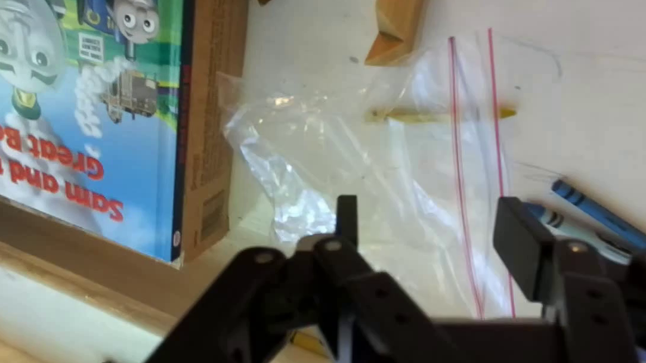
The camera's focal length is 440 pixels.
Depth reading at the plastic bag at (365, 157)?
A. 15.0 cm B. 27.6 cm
B
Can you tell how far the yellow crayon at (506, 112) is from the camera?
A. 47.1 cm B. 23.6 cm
B
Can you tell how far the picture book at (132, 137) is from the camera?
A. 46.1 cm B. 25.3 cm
B
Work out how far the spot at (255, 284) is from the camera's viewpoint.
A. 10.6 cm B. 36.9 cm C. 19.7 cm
A
